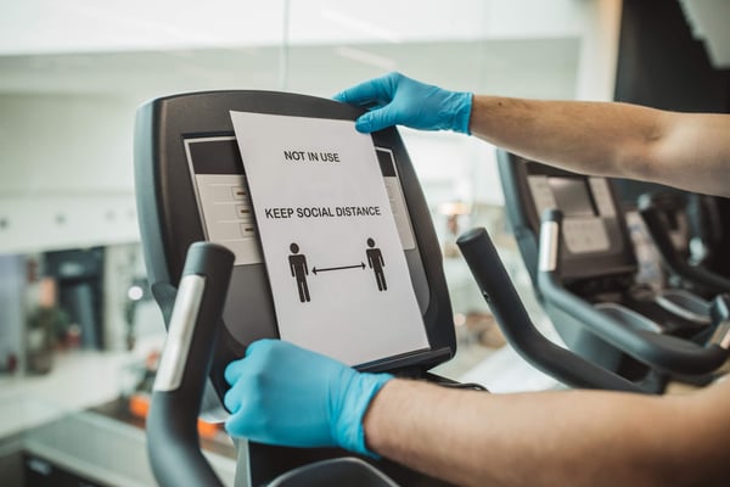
Relative to the camera, the blue latex glove near 298,398 sits at a depth of 740 mm.
The distance from the camera to the white paper is 851 mm.
The range from the camera to the surface at 374,332 is 851 mm.
Judging by eye, the handlebar grip near 524,325 is 955 mm from the camera.
